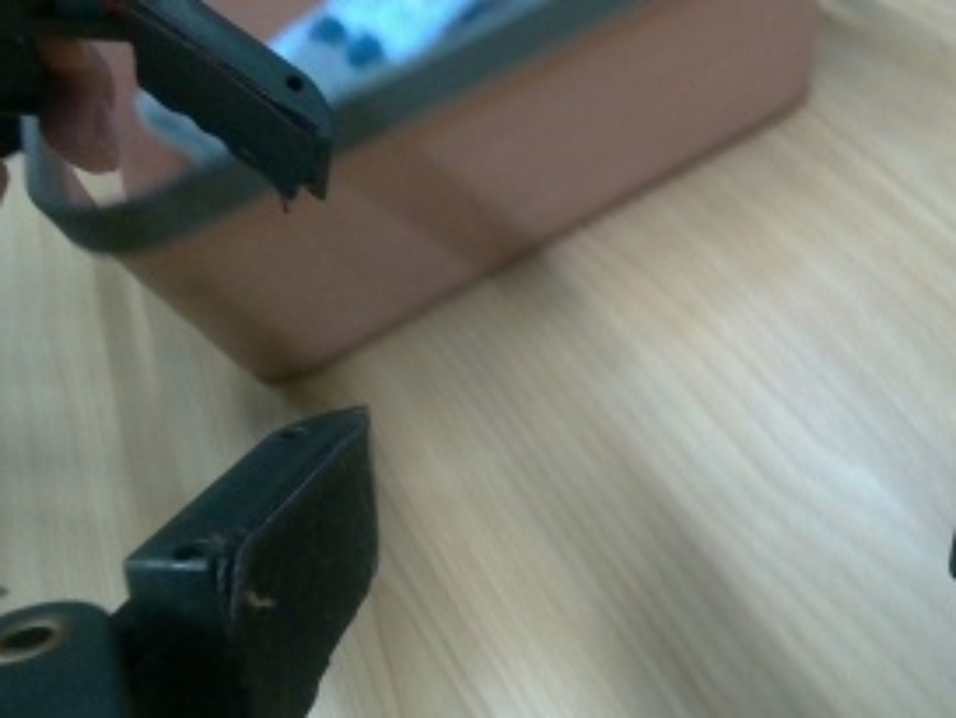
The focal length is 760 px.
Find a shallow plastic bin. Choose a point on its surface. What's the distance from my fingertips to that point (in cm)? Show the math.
Where the fingertips would meet: at (650, 464), depth ≈ 11.2 cm
Shallow plastic bin: at (572, 96), depth ≈ 23.7 cm
Ahead = object depth - fingertip depth = 23.7 - 11.2 = 12.5 cm
Right of the fingertips ≈ -1.4 cm
Down from the fingertips ≈ -10.7 cm
Distance = sqrt(ahead^2 + right^2 + down^2) = sqrt(12.5^2 + (-1.4)^2 + (-10.7)^2) = 16.5 cm
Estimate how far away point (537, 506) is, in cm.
22.3
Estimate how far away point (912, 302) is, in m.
0.233
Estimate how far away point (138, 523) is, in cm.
25.1
